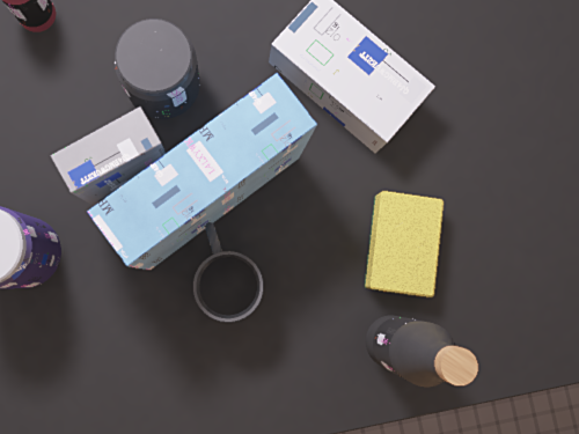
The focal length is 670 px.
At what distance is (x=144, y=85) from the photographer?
0.679 metres

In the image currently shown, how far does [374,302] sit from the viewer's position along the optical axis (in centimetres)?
78.2

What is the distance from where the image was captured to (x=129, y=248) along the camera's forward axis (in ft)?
1.951

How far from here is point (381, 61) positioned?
2.443 feet

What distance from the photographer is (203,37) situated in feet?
2.610

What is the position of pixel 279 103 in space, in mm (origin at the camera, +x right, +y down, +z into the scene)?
(-9, -105, 620)

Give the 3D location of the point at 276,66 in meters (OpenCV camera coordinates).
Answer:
(-0.016, -0.179, 0.791)

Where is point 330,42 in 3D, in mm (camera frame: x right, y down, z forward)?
(45, -194, 742)

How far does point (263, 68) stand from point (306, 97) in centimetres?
6.2

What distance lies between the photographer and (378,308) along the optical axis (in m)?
0.782

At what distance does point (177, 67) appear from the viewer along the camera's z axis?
684mm

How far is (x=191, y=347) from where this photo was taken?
0.759 meters

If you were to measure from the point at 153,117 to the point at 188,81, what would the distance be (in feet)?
0.301

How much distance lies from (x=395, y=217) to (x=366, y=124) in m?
0.109

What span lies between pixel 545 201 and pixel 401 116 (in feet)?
0.710

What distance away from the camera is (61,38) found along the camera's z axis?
2.560 feet
